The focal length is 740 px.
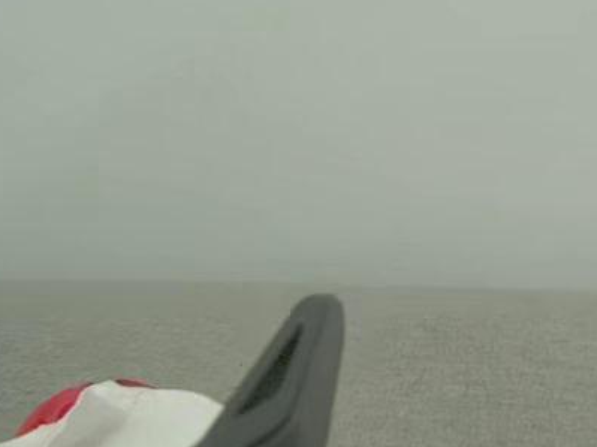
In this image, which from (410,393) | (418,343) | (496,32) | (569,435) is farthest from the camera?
(496,32)

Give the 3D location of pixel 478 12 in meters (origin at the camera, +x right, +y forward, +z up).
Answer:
(0.139, 0.564, 0.166)

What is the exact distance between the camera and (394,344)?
1.293ft

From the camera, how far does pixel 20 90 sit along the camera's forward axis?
70.1 cm

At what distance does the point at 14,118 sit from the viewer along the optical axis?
71.2cm

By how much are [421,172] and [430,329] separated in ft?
0.78

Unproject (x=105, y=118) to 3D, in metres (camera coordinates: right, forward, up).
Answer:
(-0.160, 0.688, 0.089)

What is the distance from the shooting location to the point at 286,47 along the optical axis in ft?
2.03

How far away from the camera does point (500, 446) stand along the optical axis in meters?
0.30

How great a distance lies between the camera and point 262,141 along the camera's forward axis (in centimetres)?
65.2

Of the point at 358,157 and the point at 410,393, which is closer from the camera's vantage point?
the point at 410,393

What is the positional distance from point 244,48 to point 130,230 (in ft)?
0.67

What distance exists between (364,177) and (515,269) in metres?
0.16

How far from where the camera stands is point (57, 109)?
698mm

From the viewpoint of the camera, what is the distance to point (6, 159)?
2.396ft

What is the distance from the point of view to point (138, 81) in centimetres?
66.7

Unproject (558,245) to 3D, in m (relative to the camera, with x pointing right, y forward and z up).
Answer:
(0.224, 0.607, -0.018)

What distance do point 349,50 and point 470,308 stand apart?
0.27 metres

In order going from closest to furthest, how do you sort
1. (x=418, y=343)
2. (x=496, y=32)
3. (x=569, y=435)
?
(x=569, y=435)
(x=418, y=343)
(x=496, y=32)

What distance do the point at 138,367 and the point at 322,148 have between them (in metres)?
0.29

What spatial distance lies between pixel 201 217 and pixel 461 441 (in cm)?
43.0

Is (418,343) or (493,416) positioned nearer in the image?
(493,416)
